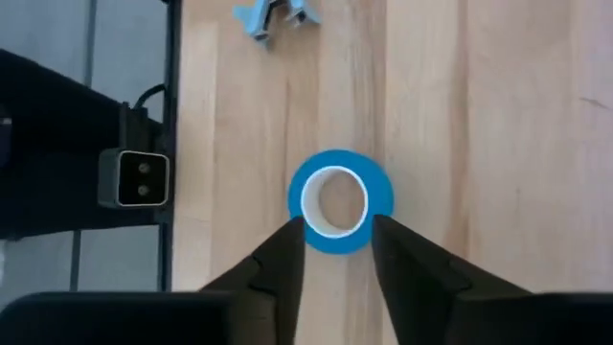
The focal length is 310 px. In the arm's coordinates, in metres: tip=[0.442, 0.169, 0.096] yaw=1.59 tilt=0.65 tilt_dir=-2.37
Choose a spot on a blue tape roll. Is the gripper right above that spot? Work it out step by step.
Blue tape roll: at (330, 162)
Spot straight below the gripper: (395, 217)
Offset right in the picture ≈ -0.030 m
Offset up in the picture ≈ 0.033 m
Picture right, in the arm's axes = (cos(yaw), sin(yaw)) = (cos(1.59), sin(1.59)) = (-0.019, 1.000)
Picture up, in the arm's axes = (-sin(yaw), cos(yaw)) = (-1.000, -0.019)
Move = offset right × picture right + offset up × picture up = -0.030 × (-0.019, 1.000) + 0.033 × (-1.000, -0.019) = (-0.032, -0.031) m
Target = tip + move = (0.442, 0.169) + (-0.032, -0.031) = (0.410, 0.138) m
Distance to move = √((-0.032)² + (-0.031)²) = 0.045 m
Lined up (within 0.02 m)? 0.045 ≥ 0.02, so no
